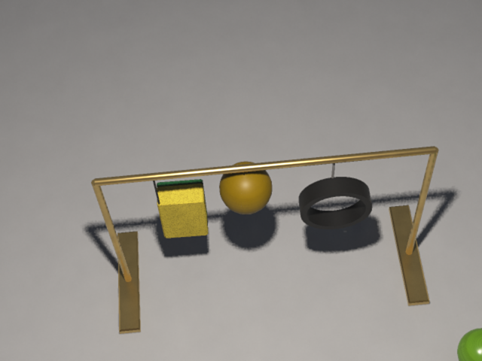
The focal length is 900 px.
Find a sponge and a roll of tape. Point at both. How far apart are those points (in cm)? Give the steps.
Sponge: pixel (182, 208), depth: about 114.8 cm
Roll of tape: pixel (335, 190), depth: about 110.8 cm
Offset in the image plane: about 19.3 cm
Depth offset = 114.8 - 110.8 = 4.0 cm
Total distance = sqrt(offset in the image plane^2 + depth offset^2) = sqrt(19.3^2 + 4.0^2) = 19.7 cm
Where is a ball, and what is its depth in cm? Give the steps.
Pixel: (245, 190)
Edges: (220, 195), (271, 190)
Apparent size = sqrt((271 - 220)^2 + (195 - 190)^2) = 51 px
Physical size: about 6.3 cm
Distance = focal length * physical size / apparent size = 900 * 6.3 / 51 = 111.2 cm
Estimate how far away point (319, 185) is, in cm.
111.9
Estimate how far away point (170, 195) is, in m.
1.141
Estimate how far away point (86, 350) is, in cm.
126.7
